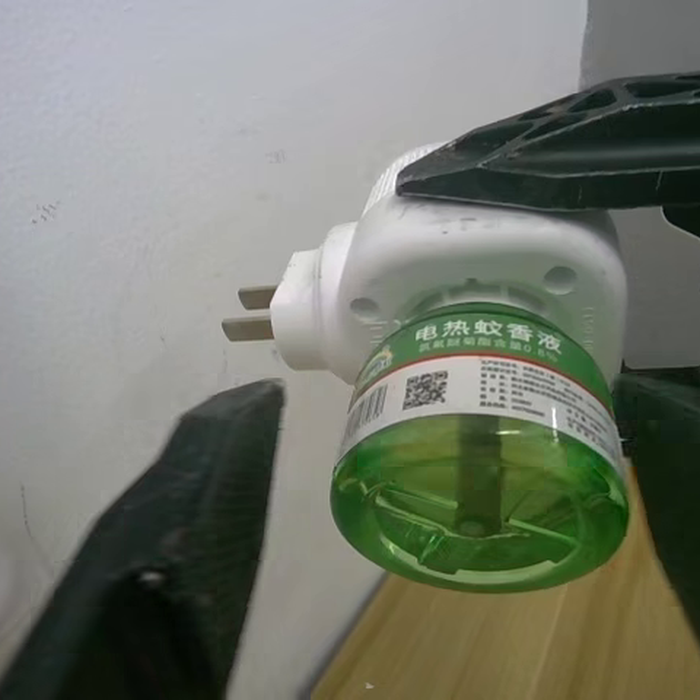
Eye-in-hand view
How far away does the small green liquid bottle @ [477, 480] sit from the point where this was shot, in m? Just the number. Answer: 0.075
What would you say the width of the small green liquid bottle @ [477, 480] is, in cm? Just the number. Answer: 3.8
